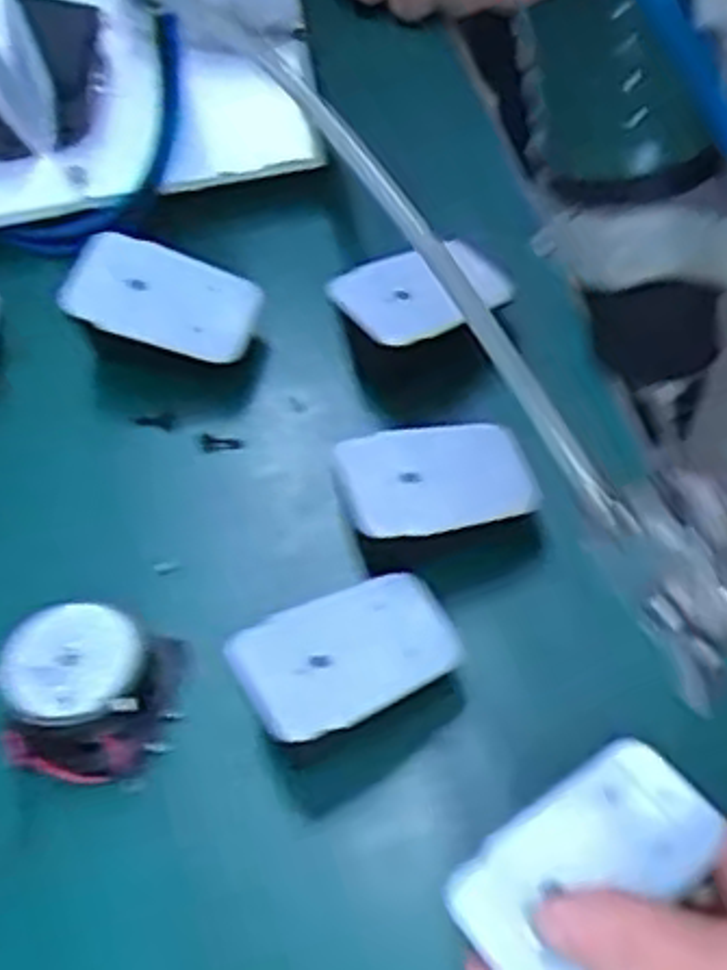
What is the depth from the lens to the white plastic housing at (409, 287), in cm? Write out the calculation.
Edges: (348, 318), (497, 268)
True size across the view ≈ 6.5 cm
Apparent size = √((497 − 348)² + (318 − 268)²) = 157 px
Focal length ≈ 1230 px
Distance from the camera = focal length × true size ÷ apparent size = 1230 × 6.5 ÷ 157 = 50.9 cm
